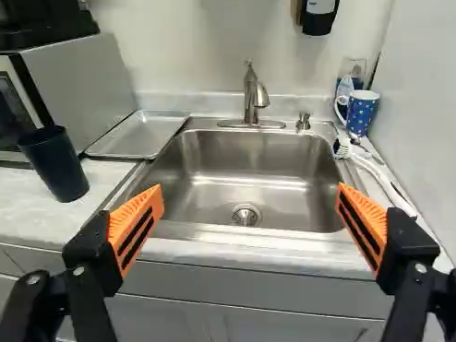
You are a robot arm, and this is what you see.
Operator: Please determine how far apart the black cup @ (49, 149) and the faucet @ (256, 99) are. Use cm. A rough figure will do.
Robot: 56 centimetres
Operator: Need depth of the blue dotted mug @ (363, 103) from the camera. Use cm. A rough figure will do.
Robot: 68 centimetres
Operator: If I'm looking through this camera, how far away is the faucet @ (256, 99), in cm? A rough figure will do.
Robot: 75 centimetres
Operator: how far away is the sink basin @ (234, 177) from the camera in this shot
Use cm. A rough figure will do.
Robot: 87 centimetres
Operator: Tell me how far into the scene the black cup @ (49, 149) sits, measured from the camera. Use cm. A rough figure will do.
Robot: 45 centimetres
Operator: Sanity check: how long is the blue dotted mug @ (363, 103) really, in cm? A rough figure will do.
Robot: 14 centimetres
